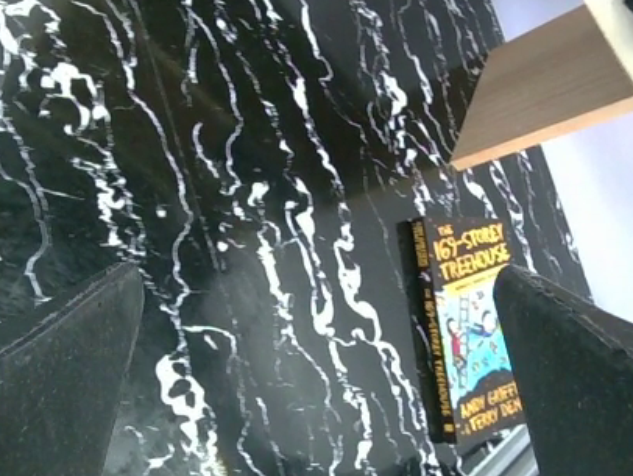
The point at x=205, y=412 or the point at x=412, y=419: which one is farther away from the camera? Reply in plain English.
The point at x=412, y=419 is farther.
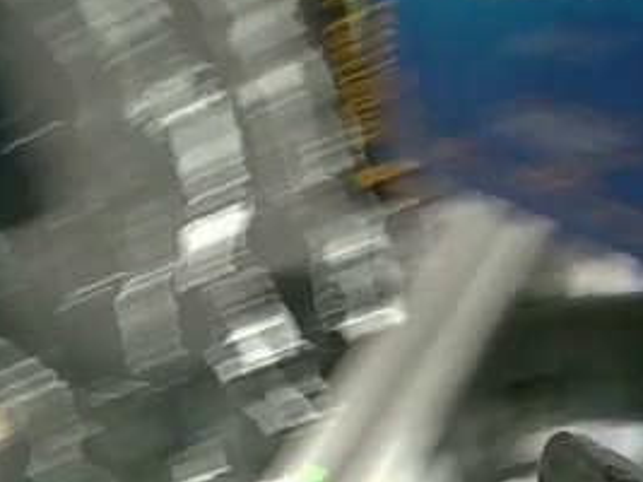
The point at x=143, y=247 or the point at x=307, y=463: which one is farther away from the camera? Reply in plain English.
The point at x=307, y=463 is farther.
